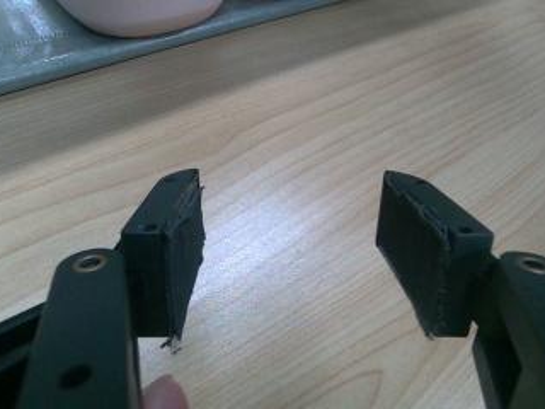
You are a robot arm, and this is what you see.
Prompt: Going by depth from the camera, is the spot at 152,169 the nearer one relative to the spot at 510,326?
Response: No

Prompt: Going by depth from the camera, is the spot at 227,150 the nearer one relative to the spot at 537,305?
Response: No

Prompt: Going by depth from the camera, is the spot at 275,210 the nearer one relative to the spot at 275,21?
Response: Yes

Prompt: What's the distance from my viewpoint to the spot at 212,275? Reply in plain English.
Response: Along the camera's viewing axis, the spot at 212,275 is 153 mm out.

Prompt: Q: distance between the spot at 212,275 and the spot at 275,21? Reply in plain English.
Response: The direct distance between the spot at 212,275 and the spot at 275,21 works out to 179 mm.

